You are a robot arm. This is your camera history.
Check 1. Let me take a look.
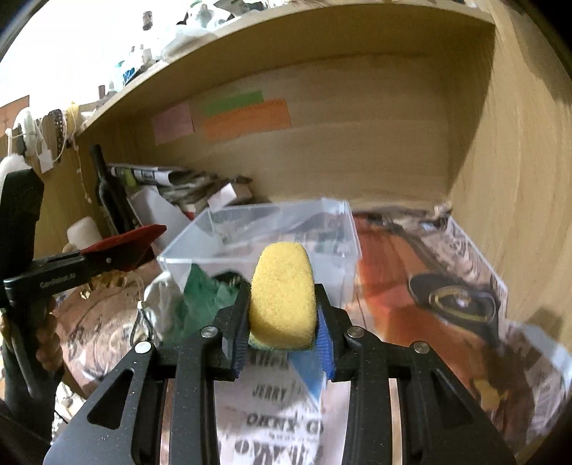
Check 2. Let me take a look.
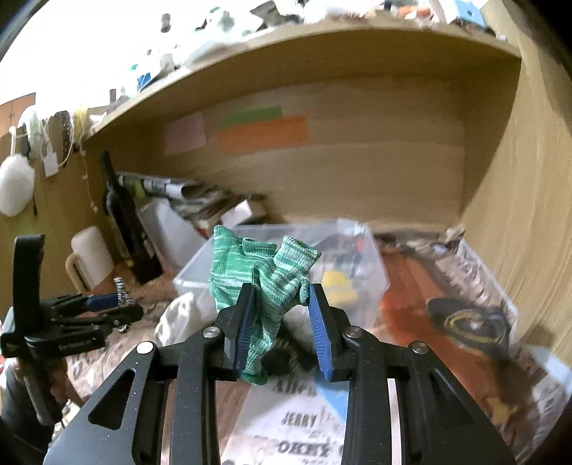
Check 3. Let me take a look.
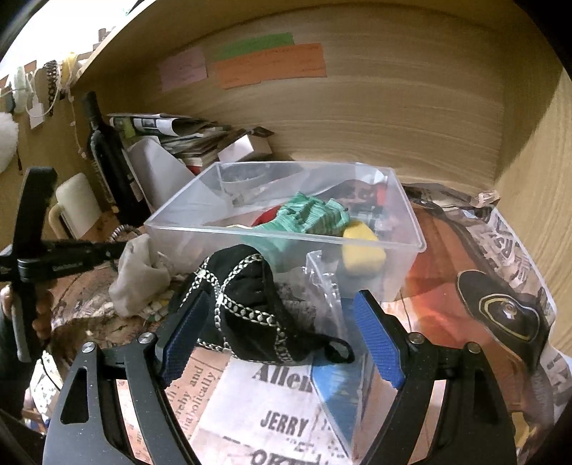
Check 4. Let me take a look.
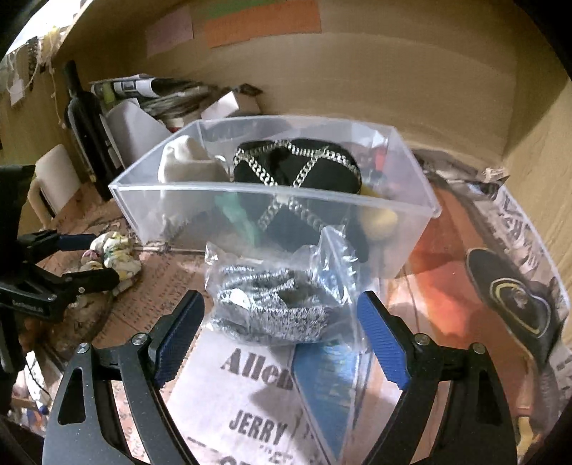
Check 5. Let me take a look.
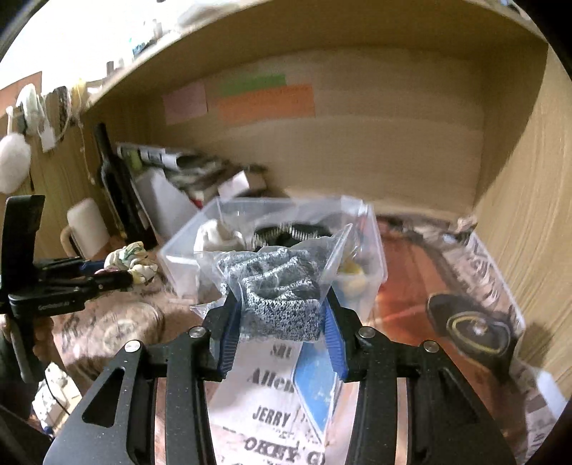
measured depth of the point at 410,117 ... 28 centimetres.
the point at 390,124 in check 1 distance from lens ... 33 centimetres.
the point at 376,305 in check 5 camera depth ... 24 centimetres.
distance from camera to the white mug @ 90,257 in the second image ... 33 centimetres.
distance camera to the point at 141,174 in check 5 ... 37 centimetres.
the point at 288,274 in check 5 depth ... 11 centimetres.
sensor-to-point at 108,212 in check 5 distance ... 40 centimetres.
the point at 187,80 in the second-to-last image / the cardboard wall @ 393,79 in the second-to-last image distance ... 38 centimetres.
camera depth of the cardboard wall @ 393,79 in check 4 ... 22 centimetres.
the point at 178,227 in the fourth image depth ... 17 centimetres.
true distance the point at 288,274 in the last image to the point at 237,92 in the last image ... 41 centimetres.
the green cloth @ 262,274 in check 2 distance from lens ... 13 centimetres.
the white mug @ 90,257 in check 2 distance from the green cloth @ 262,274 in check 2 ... 43 centimetres.
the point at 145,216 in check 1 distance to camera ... 41 centimetres.
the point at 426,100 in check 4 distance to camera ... 22 centimetres.
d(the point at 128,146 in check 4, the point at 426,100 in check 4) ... 47 centimetres.
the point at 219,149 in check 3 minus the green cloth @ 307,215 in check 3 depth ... 15 centimetres.
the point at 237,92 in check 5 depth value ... 37 centimetres.
